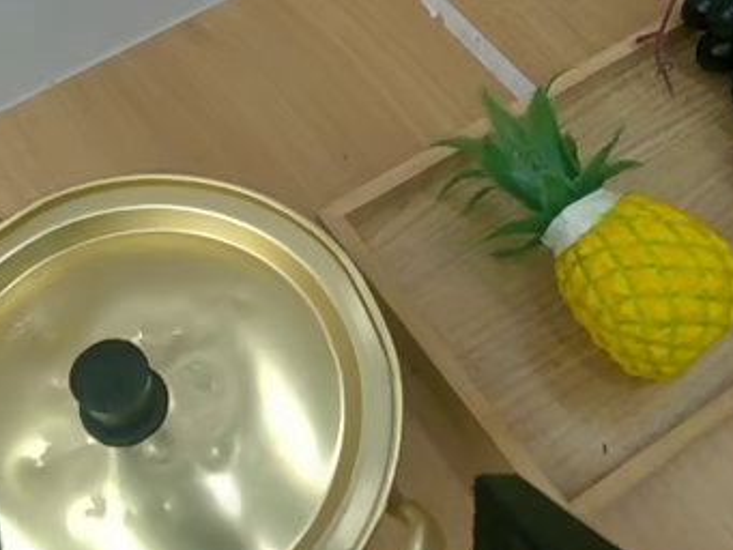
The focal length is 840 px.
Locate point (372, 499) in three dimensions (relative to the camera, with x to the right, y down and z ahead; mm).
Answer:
(2, 67, 247)

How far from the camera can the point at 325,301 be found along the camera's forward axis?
28.0 cm

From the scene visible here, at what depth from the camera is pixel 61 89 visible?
41.0cm

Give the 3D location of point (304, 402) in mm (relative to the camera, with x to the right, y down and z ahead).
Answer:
(-20, 40, 264)

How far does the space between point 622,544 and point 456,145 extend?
0.551 ft

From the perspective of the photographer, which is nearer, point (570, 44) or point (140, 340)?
point (140, 340)

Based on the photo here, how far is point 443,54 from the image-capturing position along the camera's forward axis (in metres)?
0.426

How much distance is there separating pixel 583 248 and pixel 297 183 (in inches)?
5.42

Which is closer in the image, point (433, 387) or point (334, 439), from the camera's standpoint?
point (334, 439)

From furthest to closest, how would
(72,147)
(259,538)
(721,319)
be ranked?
1. (72,147)
2. (721,319)
3. (259,538)

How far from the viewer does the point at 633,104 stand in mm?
402

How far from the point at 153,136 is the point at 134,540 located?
216 millimetres

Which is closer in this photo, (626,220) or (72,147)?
(626,220)

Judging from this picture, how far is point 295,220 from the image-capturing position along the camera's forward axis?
0.947 feet

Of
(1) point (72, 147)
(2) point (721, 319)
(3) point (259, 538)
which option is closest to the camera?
(3) point (259, 538)

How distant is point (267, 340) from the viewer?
0.273 m

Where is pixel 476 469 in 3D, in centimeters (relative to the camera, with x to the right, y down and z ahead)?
(4.3, 7.6, 33.0)

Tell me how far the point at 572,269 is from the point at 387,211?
0.089 m

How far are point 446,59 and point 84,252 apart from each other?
0.217 m

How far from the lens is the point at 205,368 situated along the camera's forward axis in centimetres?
26.6

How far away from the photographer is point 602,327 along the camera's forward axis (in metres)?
0.312

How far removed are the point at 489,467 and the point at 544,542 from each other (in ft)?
0.809

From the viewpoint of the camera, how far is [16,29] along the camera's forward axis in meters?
0.373
